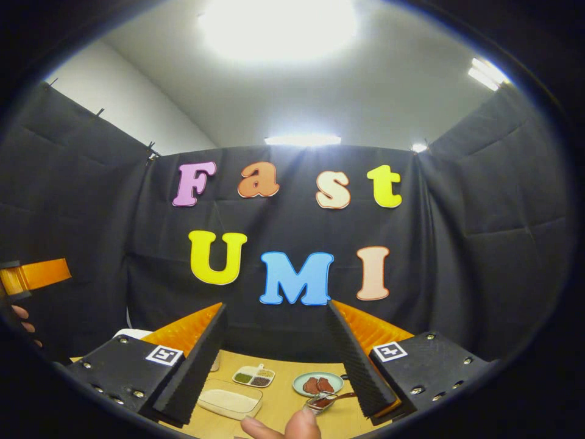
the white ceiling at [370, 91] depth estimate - 187.7 centimetres.
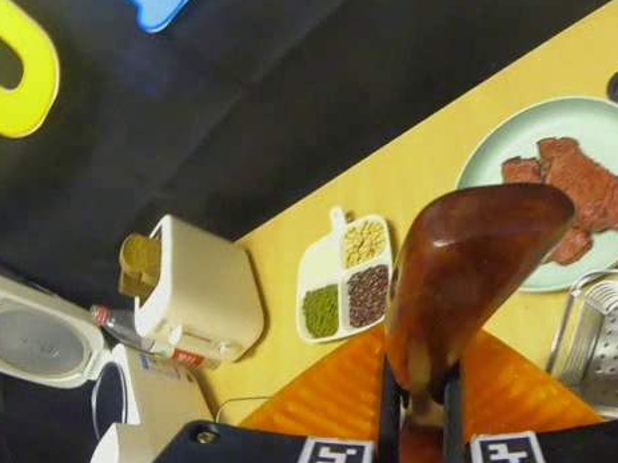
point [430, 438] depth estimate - 8.9 centimetres.
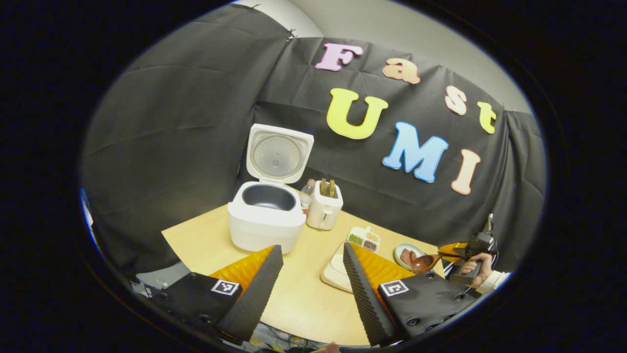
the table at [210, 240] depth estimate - 45.3 centimetres.
